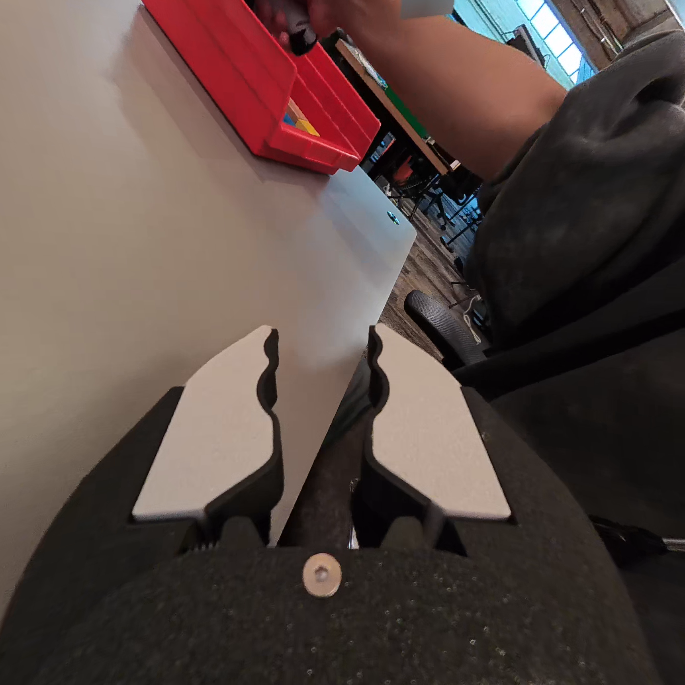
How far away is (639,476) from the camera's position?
0.710 feet

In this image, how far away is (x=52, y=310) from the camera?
15.8cm

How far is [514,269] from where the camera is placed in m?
0.31

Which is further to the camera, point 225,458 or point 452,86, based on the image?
point 452,86

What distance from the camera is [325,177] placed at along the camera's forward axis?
20.58 inches

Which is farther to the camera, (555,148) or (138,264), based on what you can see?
(555,148)

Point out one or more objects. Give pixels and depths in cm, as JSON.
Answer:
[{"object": "dark sleeve", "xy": [606, 177], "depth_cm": 26.0}, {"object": "grey table", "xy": [89, 218], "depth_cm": 20.1}]

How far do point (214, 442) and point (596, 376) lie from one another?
0.998 ft

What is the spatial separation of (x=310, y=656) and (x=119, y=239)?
0.25m

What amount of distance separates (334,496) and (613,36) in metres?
7.54

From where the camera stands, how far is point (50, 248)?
173 millimetres

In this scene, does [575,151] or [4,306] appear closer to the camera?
[4,306]

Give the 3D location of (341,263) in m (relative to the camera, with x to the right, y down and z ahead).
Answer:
(-0.004, -0.098, 0.403)

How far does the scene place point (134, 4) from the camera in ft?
1.31

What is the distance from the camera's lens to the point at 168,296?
0.687 feet

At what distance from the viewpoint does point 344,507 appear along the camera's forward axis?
225mm

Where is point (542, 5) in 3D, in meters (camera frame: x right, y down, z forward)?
(2.997, -5.118, 5.222)

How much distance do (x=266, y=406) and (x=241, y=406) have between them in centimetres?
1.8
